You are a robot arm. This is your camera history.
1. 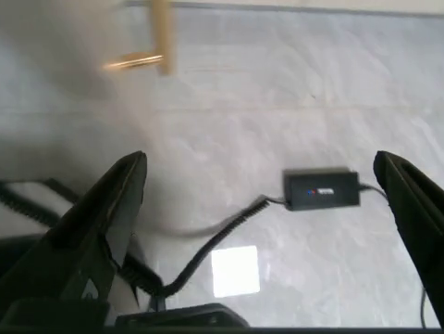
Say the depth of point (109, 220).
Approx. 8.4 cm
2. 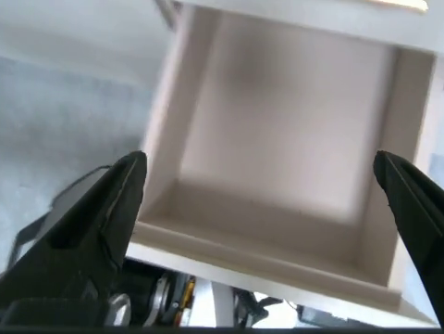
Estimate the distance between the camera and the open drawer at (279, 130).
Approx. 52.0 cm
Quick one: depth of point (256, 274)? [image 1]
Approx. 78.8 cm
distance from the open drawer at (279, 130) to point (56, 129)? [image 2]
Approx. 76.3 cm
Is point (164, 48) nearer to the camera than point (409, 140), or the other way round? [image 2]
Point (409, 140)
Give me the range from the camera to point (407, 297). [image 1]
Approx. 83.3 cm
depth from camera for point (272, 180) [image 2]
Approx. 51.1 cm
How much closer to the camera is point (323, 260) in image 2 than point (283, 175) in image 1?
36.1 cm
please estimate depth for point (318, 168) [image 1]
Approx. 83.1 cm
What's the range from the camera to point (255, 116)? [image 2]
Approx. 52.8 cm
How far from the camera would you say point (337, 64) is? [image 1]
Approx. 86.2 cm
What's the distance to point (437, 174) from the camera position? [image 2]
Approx. 79.3 cm
